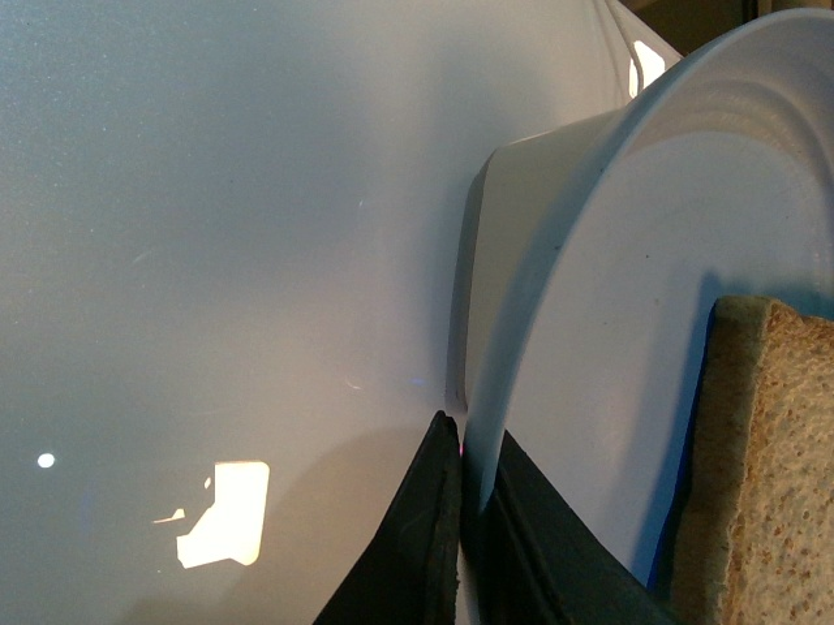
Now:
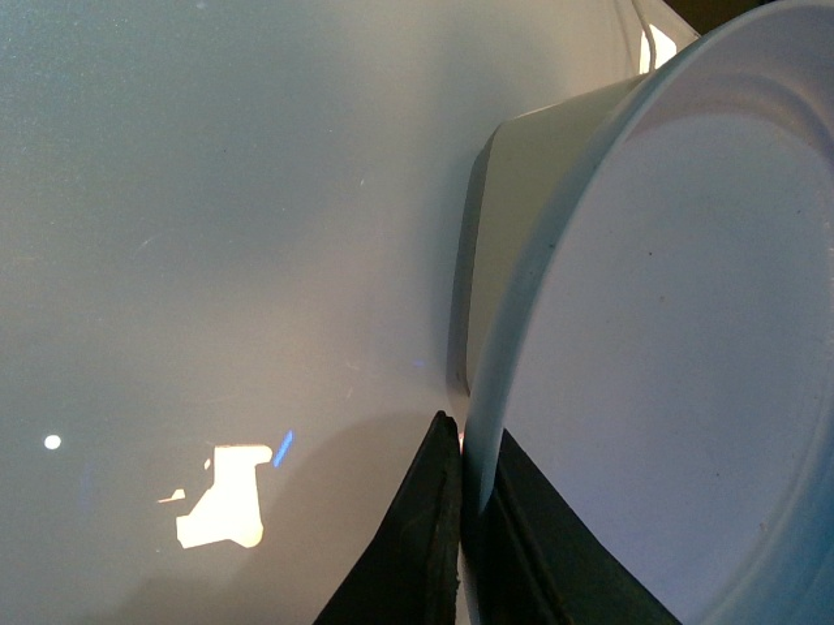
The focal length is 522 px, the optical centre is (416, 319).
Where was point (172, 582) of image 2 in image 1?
[171, 602]
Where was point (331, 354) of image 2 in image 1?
[331, 373]
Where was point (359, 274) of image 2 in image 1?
[358, 293]
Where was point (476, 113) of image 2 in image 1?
[472, 138]
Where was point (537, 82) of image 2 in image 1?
[530, 108]
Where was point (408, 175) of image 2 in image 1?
[406, 197]
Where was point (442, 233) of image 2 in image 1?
[439, 254]
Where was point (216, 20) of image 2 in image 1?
[223, 48]
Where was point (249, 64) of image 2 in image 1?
[254, 90]
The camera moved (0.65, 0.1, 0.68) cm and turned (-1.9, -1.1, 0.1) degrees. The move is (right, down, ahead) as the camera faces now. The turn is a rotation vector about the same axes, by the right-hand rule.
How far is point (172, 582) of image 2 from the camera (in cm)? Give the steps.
In image 1: (171, 602)
Lens distortion: small
Without the rotation = (171, 602) rotated by (1.9, 1.1, -0.1) degrees = (188, 578)
Parallax in x = 188 - 172 = 16 px
Pixels from centre = 188 - 416 = -228 px
Depth = (focal length * move right - pixels from centre * move ahead) / parallax = (522 * 0.65 - (-228) * 0.68) / 16 = (339.3 - (-155.04)) / 16 = 494.34 / 16 = 30.9 cm
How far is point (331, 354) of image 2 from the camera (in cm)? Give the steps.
In image 1: (331, 373)
Lens distortion: small
Without the rotation = (331, 373) rotated by (1.9, 1.1, -0.1) degrees = (342, 356)
Parallax in x = 342 - 331 = 11 px
Pixels from centre = 342 - 416 = -74 px
Depth = (focal length * move right - pixels from centre * move ahead) / parallax = (522 * 0.65 - (-74) * 0.68) / 11 = (339.3 - (-50.32)) / 11 = 389.62 / 11 = 35.4 cm
